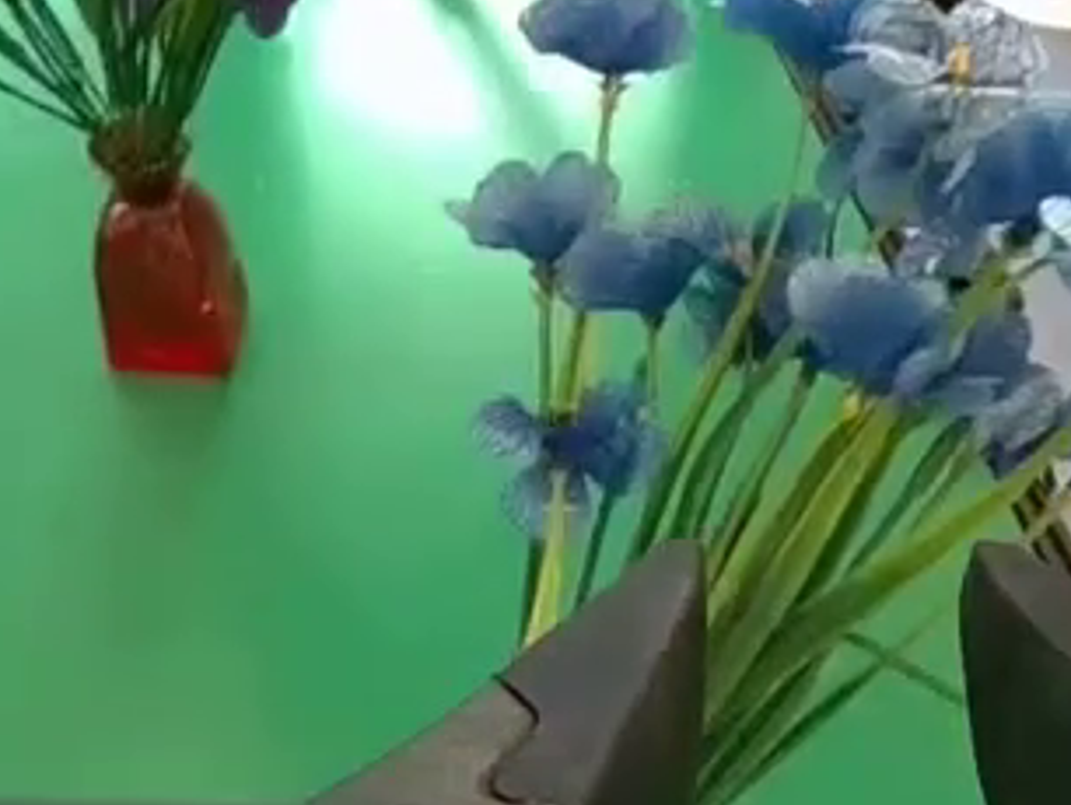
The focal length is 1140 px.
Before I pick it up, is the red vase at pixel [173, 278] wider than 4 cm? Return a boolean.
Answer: true
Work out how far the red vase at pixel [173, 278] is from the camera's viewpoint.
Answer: roughly 46.1 cm
